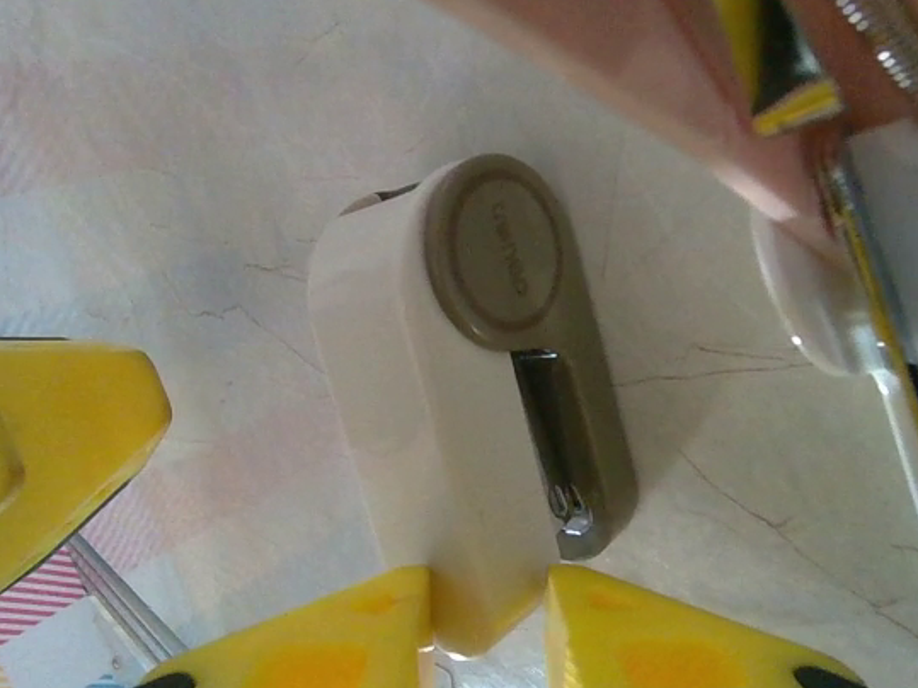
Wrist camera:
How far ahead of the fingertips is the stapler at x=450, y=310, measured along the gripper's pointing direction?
8 millimetres
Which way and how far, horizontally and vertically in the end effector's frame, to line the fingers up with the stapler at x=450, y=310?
5 millimetres to the left and 40 millimetres up
